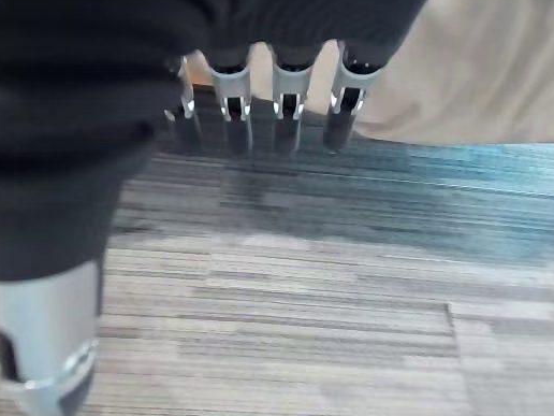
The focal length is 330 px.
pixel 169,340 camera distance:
478 millimetres
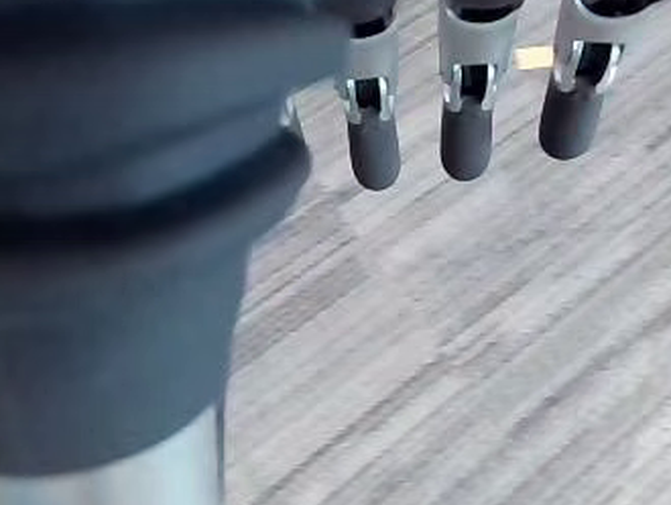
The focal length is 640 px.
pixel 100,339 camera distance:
72 millimetres
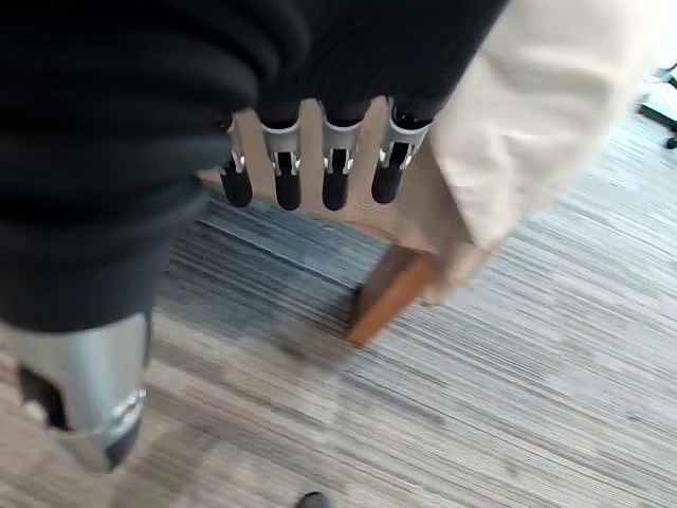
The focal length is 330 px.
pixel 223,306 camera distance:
557 millimetres
